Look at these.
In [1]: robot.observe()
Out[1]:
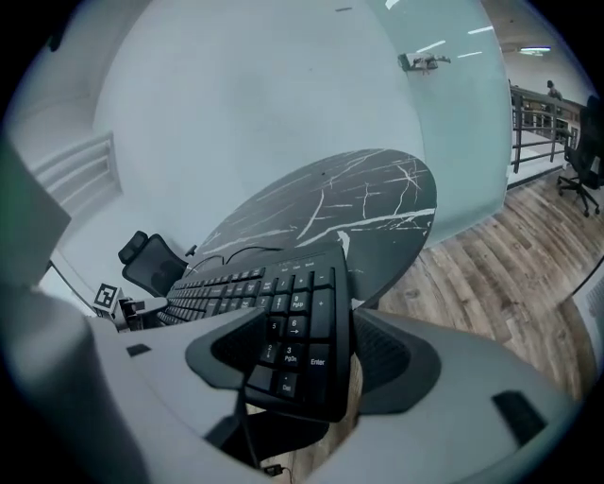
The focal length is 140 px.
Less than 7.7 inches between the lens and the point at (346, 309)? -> yes
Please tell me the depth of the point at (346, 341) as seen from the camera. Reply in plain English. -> That's 2.9 inches.
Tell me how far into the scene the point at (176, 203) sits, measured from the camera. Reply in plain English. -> I'd say 36.9 inches.
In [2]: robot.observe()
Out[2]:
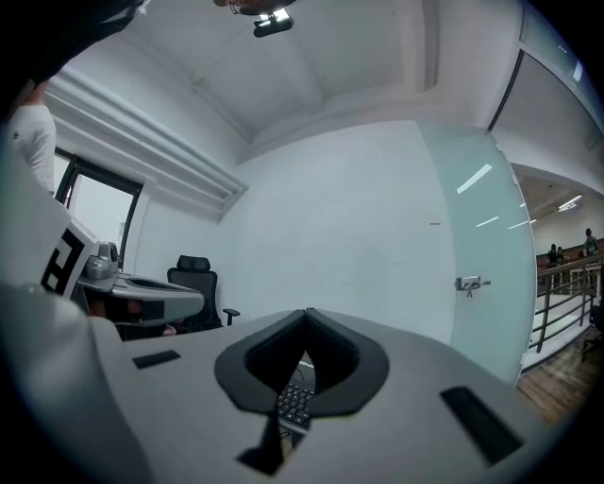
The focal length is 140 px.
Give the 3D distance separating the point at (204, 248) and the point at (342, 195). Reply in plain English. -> I'd say 69.4 inches.
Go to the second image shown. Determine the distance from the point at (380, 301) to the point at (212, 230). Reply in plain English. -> 81.6 inches
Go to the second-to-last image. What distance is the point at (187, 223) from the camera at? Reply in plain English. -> Its depth is about 41.8 inches.
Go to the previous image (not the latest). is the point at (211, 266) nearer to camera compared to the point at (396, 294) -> yes
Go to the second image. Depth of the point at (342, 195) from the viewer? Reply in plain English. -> 45.3 inches, roughly.
